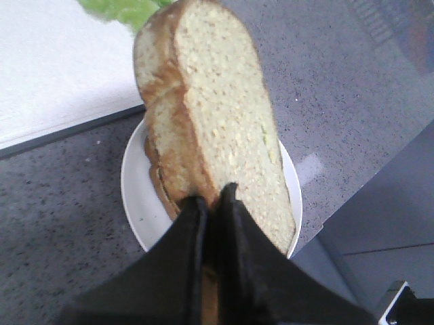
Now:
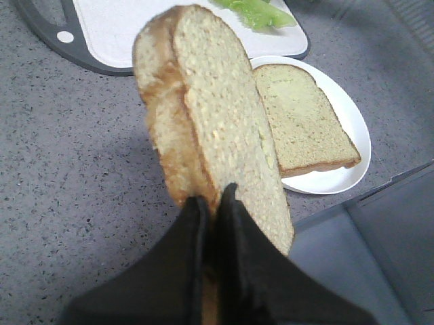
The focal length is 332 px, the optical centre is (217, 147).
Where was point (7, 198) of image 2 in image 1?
out of view
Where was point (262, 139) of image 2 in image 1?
moved
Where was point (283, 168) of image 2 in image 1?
hidden
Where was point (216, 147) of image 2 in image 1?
moved
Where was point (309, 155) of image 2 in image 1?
hidden
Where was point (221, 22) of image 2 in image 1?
moved
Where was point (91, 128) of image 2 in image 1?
out of view
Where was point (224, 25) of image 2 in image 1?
moved
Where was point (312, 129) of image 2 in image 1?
hidden
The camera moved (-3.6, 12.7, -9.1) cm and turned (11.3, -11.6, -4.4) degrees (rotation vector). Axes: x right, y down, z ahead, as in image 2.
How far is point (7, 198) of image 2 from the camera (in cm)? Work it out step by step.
Match in image 1: out of view, so can't triangulate
Depth ≈ 25.3 cm
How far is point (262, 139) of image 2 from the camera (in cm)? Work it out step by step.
Match in image 1: it moved, so can't triangulate
Depth ≈ 19.2 cm
